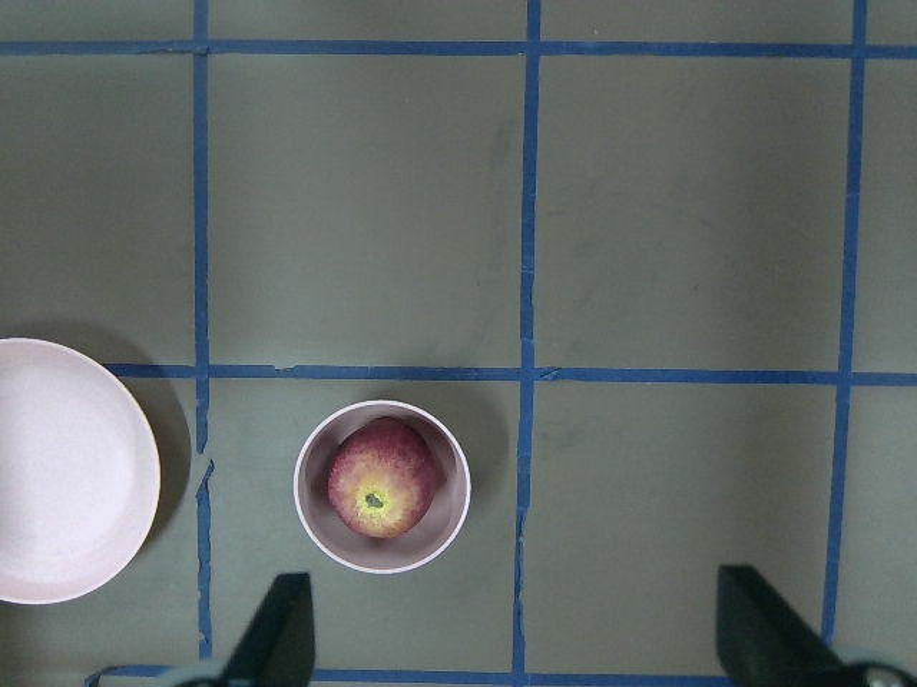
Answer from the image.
the bowl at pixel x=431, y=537 L-R distance from jaws = Left: 3.6 cm
range to the apple from gripper tips = 28.2 cm
